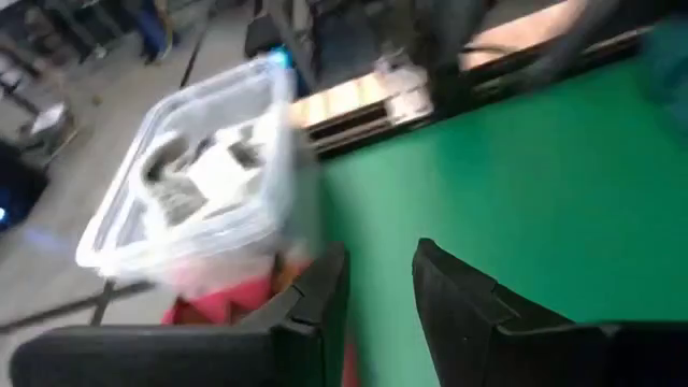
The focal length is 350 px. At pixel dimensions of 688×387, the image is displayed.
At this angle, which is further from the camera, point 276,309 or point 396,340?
point 396,340

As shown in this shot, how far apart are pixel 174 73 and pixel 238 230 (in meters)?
3.08

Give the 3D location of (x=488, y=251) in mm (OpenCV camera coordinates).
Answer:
(125, 47, 306)

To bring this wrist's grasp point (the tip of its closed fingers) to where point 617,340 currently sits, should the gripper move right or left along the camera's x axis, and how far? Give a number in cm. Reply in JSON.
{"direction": "right", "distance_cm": 1.7}

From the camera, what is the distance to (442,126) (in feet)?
1.31

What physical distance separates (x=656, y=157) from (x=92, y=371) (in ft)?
1.34

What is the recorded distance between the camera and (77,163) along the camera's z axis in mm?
2467

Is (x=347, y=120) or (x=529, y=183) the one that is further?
(x=347, y=120)

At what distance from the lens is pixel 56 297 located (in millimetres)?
1757

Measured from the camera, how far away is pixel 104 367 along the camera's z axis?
36 mm

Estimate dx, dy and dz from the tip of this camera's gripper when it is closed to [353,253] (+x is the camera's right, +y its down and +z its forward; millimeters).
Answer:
(-4, 36, 236)

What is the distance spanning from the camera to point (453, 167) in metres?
0.37

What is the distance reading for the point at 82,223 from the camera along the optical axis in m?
2.06

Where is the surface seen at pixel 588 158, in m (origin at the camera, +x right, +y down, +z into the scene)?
(0.227, -0.037, 0.325)

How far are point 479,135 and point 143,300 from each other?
5.253 ft

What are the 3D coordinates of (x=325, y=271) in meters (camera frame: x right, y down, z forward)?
(-0.005, 0.017, 0.080)

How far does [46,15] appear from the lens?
10.419 feet

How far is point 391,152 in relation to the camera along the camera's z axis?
0.40 m

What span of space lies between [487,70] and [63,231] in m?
2.51

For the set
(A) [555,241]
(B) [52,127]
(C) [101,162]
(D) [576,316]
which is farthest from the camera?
(B) [52,127]

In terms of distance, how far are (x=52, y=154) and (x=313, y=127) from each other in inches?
124.88

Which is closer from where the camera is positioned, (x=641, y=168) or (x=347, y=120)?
(x=641, y=168)

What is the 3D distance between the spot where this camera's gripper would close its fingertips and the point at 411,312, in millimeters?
208

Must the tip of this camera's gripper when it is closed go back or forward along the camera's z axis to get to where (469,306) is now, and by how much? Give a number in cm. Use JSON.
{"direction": "back", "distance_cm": 4.4}

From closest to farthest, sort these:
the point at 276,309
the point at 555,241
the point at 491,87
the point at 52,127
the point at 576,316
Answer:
the point at 276,309, the point at 576,316, the point at 555,241, the point at 491,87, the point at 52,127

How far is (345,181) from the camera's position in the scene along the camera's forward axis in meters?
0.40

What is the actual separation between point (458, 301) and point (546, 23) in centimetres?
46.4
